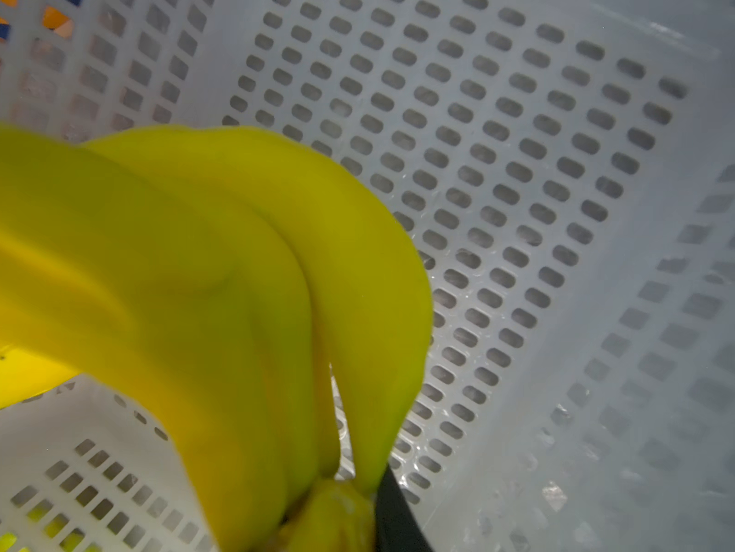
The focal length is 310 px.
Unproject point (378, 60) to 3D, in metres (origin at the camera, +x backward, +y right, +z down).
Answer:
(-0.135, 0.004, -0.088)

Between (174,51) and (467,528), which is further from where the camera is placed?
(467,528)

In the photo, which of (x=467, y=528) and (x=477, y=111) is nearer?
(x=477, y=111)

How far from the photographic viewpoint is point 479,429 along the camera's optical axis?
15.0cm

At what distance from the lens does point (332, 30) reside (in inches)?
5.33

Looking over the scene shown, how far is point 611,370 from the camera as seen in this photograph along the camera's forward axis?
142mm

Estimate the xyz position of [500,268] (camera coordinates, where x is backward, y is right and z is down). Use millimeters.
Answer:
(-140, 56, -3)

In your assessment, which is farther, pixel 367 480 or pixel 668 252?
pixel 668 252

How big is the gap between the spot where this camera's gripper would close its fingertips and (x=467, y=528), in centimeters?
10.7

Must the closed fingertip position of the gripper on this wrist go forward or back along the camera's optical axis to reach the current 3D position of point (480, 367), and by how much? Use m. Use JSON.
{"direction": "forward", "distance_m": 0.051}

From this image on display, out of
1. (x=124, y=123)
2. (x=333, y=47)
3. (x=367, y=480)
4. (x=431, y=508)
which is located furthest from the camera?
(x=431, y=508)

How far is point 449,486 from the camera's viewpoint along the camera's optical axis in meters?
0.156

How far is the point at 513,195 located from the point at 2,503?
0.820ft

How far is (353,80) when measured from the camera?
0.137 metres

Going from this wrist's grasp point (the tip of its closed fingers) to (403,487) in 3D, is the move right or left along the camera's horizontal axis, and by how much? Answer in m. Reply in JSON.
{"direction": "right", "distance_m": 0.019}

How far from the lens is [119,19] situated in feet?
0.330

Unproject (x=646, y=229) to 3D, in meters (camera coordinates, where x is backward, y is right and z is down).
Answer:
(-0.134, 0.107, -0.017)

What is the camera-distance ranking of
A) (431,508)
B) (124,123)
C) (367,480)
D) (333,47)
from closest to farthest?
1. (367,480)
2. (124,123)
3. (333,47)
4. (431,508)

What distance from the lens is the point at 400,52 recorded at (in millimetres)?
134

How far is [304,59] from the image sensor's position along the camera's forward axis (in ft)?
0.452

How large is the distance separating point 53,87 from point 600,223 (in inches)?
8.12

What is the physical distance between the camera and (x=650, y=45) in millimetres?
126

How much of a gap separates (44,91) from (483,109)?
162 mm

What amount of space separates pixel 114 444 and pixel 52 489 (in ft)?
0.094

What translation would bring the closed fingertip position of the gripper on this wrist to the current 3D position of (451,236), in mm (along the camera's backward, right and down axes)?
(-45, 47, -65)

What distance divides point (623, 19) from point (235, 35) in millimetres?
157

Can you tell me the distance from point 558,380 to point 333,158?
134 mm
